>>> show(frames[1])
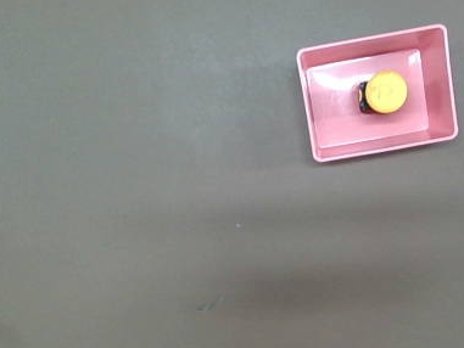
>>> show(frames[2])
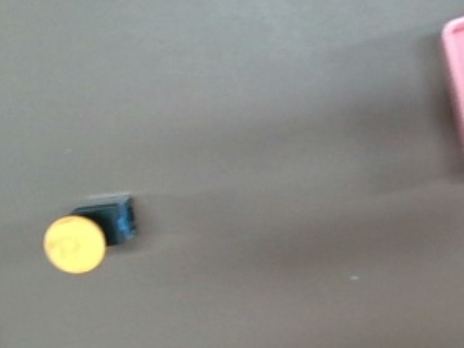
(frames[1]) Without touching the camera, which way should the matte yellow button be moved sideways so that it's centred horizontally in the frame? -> Left.
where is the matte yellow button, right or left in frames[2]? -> Left.
